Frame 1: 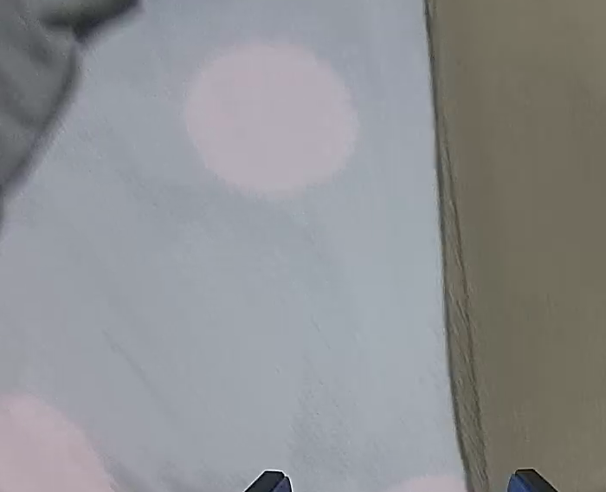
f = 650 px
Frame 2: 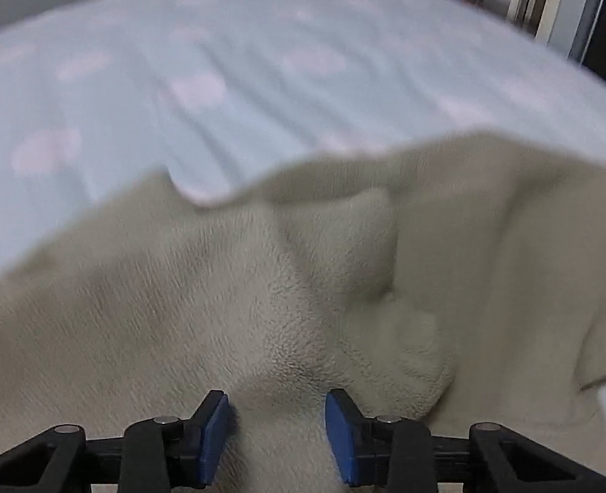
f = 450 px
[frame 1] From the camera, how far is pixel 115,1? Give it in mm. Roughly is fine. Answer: I'd estimate 278 mm.
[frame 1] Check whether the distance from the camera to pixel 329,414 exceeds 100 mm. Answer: Yep
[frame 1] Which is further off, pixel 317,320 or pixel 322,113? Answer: Pixel 322,113.
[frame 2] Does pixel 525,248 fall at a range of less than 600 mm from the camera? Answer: Yep
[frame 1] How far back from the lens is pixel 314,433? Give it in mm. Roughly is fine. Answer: Depth: 211 mm.
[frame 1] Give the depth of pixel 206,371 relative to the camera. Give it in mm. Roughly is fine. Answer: 219 mm from the camera.
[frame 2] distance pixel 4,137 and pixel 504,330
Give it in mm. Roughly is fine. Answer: About 451 mm.
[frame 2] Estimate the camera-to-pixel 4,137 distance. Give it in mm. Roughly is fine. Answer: It's roughly 365 mm from the lens.
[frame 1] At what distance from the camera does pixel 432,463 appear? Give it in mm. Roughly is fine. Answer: Close to 208 mm.
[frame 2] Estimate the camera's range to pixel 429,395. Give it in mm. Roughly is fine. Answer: About 188 mm.
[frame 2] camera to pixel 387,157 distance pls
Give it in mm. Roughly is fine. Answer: I'd say 320 mm.
